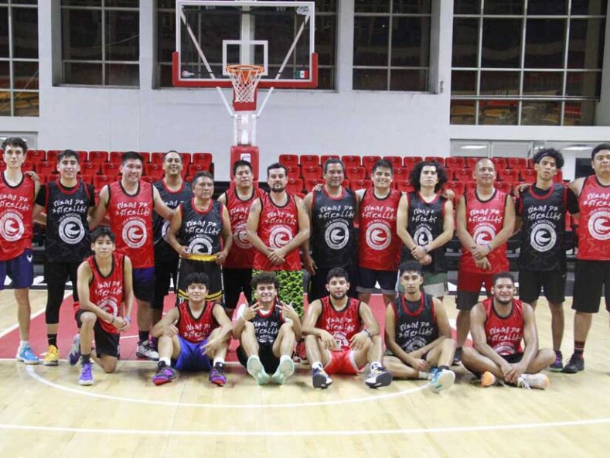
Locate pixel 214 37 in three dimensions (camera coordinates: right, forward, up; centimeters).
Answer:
(-164, 1172, 346)

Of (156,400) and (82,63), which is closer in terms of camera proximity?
(156,400)

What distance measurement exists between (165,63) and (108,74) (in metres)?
1.53

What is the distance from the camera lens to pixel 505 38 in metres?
16.7

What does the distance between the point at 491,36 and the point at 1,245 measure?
1438cm

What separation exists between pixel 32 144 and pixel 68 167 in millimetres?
10958

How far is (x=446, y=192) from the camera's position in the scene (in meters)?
5.68

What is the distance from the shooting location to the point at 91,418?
4.11 metres

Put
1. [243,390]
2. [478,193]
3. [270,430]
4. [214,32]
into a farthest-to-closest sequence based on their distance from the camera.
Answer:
[214,32] > [478,193] > [243,390] > [270,430]

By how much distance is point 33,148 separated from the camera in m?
14.9

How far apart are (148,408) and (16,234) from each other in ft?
6.68

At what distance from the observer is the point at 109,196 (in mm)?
5543

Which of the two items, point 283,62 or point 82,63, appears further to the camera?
point 82,63

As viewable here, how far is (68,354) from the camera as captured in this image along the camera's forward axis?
576 centimetres

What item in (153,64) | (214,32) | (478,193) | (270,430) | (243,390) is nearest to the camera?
(270,430)

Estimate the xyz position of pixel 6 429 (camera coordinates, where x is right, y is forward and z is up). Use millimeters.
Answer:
(-1811, 3880, -1218)

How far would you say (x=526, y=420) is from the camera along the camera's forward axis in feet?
14.1

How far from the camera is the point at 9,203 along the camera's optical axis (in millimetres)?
5319

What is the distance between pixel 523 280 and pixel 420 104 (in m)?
9.84

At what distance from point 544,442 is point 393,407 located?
40.0 inches

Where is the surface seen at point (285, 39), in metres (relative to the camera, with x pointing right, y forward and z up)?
(-0.35, 11.86, 3.45)

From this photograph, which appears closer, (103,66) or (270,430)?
(270,430)

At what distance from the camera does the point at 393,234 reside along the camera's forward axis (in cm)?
571
